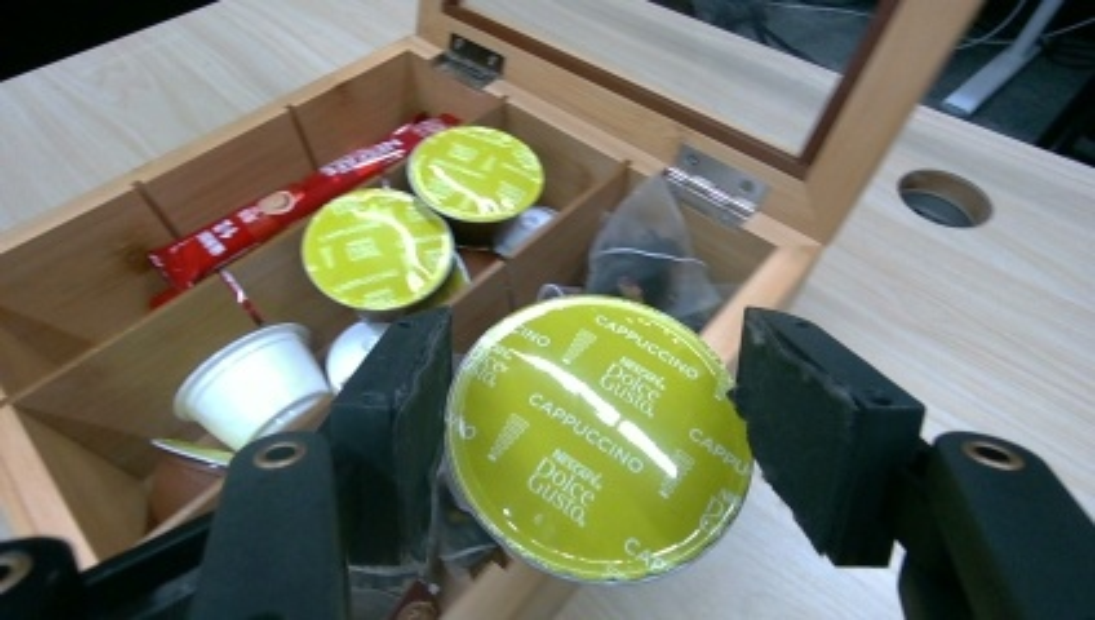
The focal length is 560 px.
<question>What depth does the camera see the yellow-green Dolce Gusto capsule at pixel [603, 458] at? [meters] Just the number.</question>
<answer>0.083</answer>
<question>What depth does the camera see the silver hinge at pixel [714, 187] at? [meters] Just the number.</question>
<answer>0.216</answer>
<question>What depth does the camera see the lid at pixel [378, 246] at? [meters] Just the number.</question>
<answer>0.204</answer>
